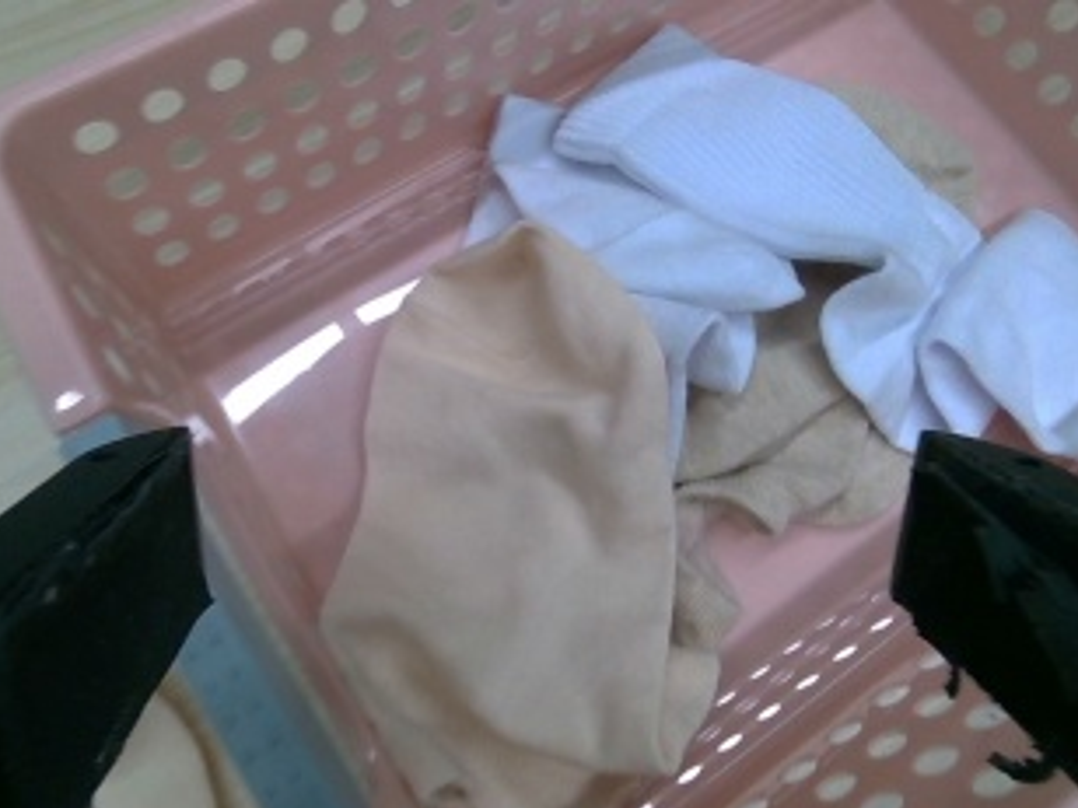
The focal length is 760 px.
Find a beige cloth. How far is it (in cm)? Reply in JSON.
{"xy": [526, 627], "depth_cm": 17.4}
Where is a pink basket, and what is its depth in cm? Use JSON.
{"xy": [218, 183], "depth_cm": 18.7}
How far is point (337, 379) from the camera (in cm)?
21.5
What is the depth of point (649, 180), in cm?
21.0
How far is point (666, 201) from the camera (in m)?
0.208
